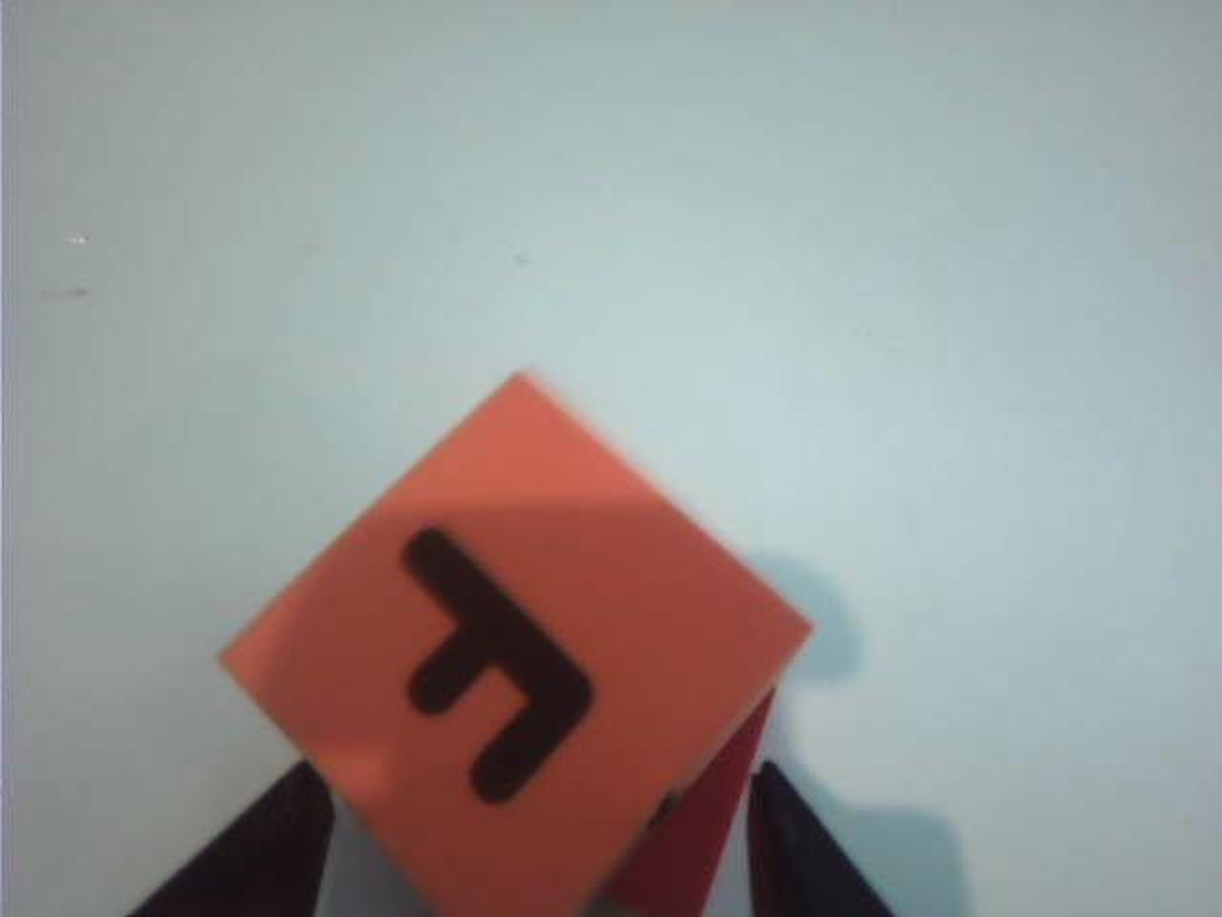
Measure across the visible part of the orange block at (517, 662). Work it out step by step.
Real span: about 4.9 cm
Opposite edges: (361, 819), (673, 507)
Span in the image = sqrt((673 - 361)^2 + (819 - 507)^2) = 441 px
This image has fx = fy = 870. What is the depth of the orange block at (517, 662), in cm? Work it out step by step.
Depth = focal length * real span / span in the image = 870 * 4.9 / 441 = 9.7 cm
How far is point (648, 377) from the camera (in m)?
0.22
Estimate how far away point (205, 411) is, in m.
0.23
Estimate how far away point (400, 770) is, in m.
0.10
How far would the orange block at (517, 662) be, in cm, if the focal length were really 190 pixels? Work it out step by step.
Depth = focal length * real span / span in the image = 190 * 4.9 / 441 = 2.1 cm
